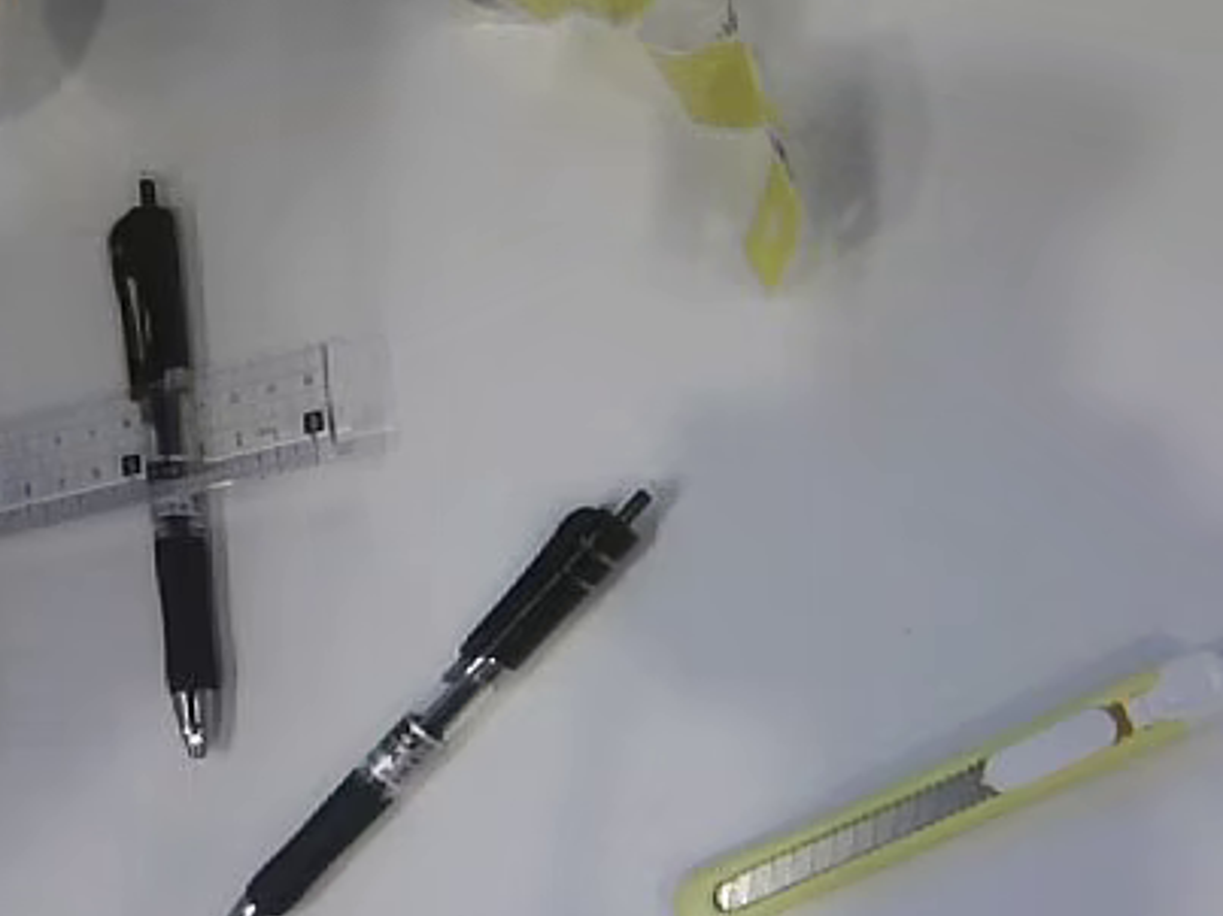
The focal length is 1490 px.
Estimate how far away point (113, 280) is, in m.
0.382
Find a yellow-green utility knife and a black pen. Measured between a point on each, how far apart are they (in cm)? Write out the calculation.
Yellow-green utility knife: pixel (1148, 708), depth ≈ 29.8 cm
Black pen: pixel (144, 250), depth ≈ 37.4 cm
Gap across the image ≈ 25.9 cm
Depth gap = 37.4 - 29.8 = 7.6 cm
Total distance = √(gap across the image² + depth gap²) = √(25.9² + 7.6²) = 27.0 cm
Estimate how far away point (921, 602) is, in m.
0.324
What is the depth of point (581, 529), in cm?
33.7
